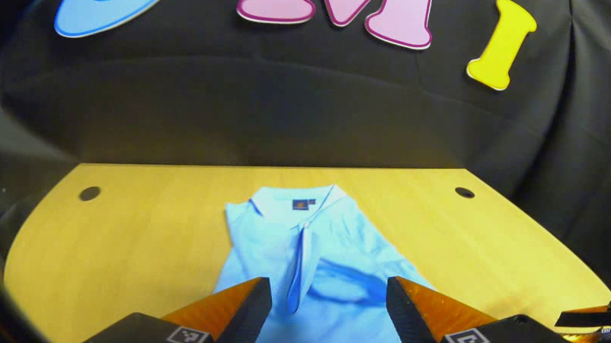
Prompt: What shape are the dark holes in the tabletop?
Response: Round

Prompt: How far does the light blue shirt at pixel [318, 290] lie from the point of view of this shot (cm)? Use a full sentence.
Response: The distance between the camera and the light blue shirt at pixel [318, 290] comes out to 23.3cm.

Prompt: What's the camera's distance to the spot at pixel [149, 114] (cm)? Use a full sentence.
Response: The distance from the camera to the spot at pixel [149, 114] is 38.2cm.

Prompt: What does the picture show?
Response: A light blue garment lies on a wooden table between two gripper fingers, with a black cloth and colorful letter-like cutouts behind it.

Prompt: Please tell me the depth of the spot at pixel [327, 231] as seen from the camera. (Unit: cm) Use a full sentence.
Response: The spot at pixel [327, 231] sits 33.5cm from the camera.

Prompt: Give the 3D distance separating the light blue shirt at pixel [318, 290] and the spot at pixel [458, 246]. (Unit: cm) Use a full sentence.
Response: The vector from the light blue shirt at pixel [318, 290] to the spot at pixel [458, 246] has a length of 23.8cm.

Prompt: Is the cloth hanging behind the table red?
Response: No, it's black.

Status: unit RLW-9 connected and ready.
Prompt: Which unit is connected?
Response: The connected unit is RLW-9.

